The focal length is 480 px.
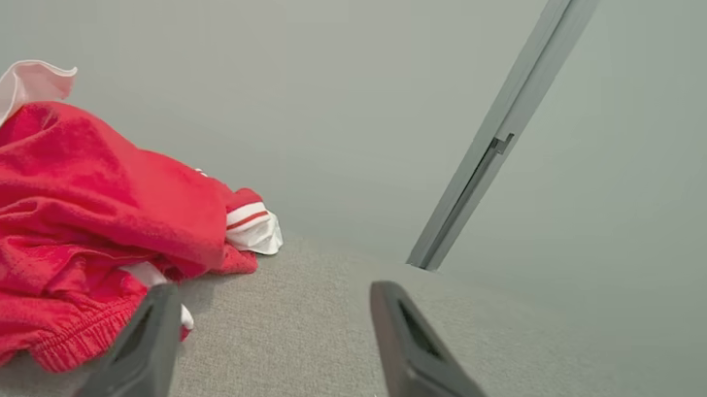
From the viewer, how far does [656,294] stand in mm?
957

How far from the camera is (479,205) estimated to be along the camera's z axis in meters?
0.856

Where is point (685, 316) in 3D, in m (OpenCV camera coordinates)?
(0.653, 0.236, 0.985)

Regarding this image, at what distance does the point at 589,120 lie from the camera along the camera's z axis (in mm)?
817

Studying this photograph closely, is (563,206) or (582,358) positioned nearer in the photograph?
(582,358)

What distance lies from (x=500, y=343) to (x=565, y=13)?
0.538 meters

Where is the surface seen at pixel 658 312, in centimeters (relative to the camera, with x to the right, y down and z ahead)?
(59.5, 22.5, 97.5)

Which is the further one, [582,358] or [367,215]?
[367,215]

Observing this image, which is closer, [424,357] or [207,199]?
[424,357]

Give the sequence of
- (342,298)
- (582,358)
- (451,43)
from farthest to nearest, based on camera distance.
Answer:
(451,43) → (582,358) → (342,298)

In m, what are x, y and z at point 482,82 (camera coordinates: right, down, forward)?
(0.188, -0.171, 0.766)

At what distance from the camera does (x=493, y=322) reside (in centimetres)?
46.7

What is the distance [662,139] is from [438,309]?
60.7cm

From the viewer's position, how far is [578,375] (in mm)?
434

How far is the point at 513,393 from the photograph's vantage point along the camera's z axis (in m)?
0.359

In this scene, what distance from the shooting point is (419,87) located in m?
0.755

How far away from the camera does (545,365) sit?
42.4 cm

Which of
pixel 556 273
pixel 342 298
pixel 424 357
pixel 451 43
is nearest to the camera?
pixel 424 357

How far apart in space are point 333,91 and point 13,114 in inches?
20.05

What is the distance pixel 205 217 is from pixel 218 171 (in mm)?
486

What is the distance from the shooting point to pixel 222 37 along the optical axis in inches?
27.11

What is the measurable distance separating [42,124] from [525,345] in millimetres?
434

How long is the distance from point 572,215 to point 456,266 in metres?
0.213
